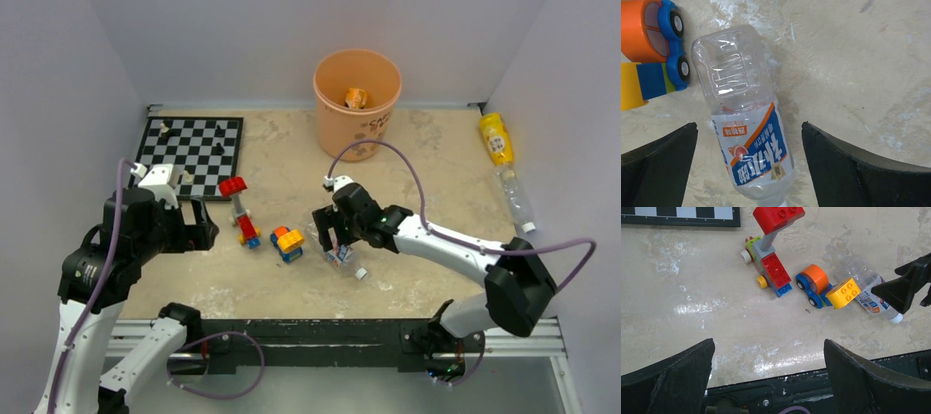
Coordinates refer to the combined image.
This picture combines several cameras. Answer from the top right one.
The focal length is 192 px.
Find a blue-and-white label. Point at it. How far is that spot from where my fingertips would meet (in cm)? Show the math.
Where the fingertips would meet: pixel (748, 137), depth ≈ 14.8 cm
Blue-and-white label: pixel (749, 123), depth ≈ 15.9 cm
Ahead = object depth - fingertip depth = 15.9 - 14.8 = 1.1 cm
Right of the fingertips ≈ 0.1 cm
Down from the fingertips ≈ -1.0 cm
Total distance = √(ahead² + right² + down²) = √(1.1² + 0.1² + (-1.0)²) = 1.5 cm
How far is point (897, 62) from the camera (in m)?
0.192
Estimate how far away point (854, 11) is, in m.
0.187
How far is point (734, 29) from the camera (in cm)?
15.5
